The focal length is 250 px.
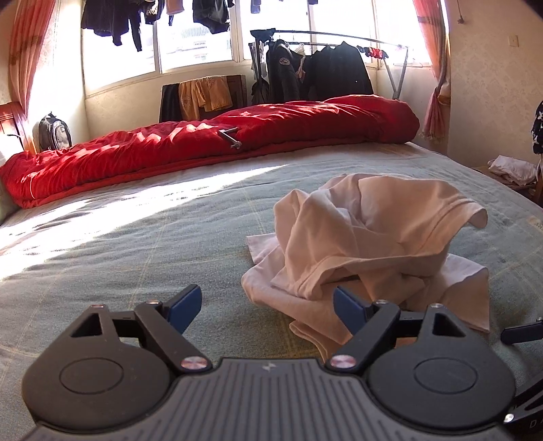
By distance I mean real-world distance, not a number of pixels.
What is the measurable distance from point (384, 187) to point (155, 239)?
0.319m

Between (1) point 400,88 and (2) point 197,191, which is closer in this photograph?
(2) point 197,191

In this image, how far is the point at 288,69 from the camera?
4.399ft

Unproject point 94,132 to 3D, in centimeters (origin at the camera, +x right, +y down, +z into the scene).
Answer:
(-170.7, -95.0, 193.1)

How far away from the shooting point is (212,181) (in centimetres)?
56.8

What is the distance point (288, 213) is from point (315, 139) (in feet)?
2.109

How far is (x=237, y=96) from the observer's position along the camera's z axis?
5.446ft

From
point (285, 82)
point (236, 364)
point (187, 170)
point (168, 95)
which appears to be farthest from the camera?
point (168, 95)

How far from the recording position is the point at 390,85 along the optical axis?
2.089m

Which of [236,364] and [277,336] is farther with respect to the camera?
[277,336]

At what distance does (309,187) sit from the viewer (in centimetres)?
48.7

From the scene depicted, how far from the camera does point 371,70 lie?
223.8 centimetres

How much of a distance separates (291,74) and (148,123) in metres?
1.433

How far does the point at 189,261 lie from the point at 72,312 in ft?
0.540

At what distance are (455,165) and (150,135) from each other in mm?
1015

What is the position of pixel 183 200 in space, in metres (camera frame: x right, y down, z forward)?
(-0.173, -0.058, 0.497)

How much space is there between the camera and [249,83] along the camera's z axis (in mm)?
1894

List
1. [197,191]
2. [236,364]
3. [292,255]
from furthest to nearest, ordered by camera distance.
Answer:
[197,191]
[292,255]
[236,364]

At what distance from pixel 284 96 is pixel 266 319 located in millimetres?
1464

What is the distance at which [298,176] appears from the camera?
1.798ft

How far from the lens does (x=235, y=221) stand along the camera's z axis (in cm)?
38.3

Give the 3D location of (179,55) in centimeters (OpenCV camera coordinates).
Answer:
(-83.0, -161.7, 184.2)
